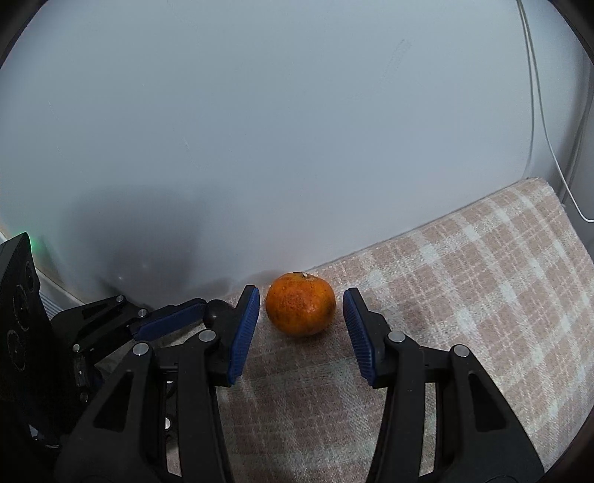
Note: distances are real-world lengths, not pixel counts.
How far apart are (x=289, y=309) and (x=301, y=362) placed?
4.6 centimetres

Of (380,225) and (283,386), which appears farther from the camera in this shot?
(380,225)

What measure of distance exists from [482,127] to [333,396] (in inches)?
8.52

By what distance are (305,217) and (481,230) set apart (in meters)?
0.148

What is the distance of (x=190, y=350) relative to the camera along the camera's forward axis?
2.52 inches

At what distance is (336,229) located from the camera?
0.524 feet

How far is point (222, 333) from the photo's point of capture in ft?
0.255

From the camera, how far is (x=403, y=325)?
131mm

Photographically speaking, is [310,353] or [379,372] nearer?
[379,372]

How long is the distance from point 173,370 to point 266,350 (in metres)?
0.098

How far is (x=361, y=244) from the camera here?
0.175 metres

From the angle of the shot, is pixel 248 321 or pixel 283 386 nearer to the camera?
pixel 248 321

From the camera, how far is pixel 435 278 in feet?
0.464

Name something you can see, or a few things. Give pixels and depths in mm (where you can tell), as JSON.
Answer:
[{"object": "orange", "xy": [301, 309], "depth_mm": 124}, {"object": "pale wall", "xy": [260, 130]}, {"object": "plaid cloth", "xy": [464, 297], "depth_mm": 125}, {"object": "dark fruit", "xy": [216, 311]}]

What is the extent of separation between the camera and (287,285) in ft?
0.433

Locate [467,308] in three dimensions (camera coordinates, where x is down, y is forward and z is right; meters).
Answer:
(0.050, 0.120, 0.116)

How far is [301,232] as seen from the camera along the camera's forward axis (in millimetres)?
156

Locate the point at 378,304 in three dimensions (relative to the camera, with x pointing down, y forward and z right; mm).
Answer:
(47, 146, 54)
